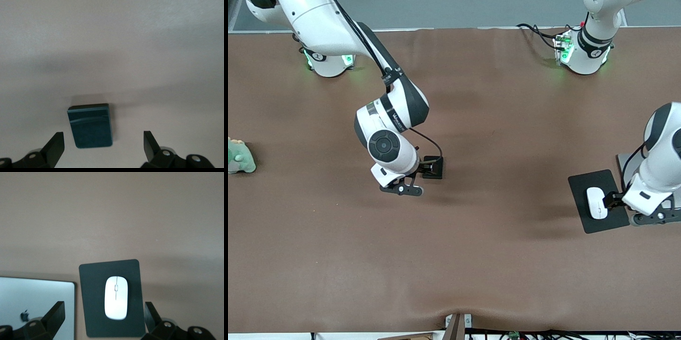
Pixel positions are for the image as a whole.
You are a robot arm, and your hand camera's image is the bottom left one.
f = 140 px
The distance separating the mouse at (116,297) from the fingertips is 18.0 centimeters.
